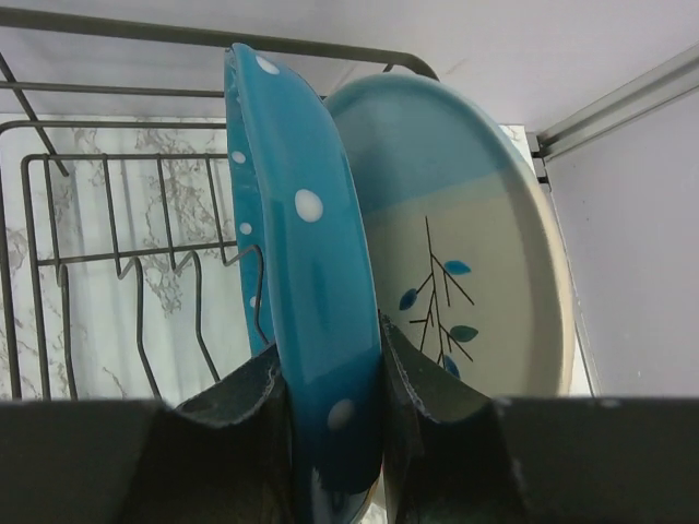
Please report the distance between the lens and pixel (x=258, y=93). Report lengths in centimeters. 10.4 centimeters
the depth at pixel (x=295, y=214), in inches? 3.9 inches
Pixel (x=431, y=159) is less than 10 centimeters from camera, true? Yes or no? No
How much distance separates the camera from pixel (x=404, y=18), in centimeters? 24.7 centimeters
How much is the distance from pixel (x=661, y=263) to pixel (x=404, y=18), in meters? 0.351 meters
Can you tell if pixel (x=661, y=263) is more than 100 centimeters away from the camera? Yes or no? No
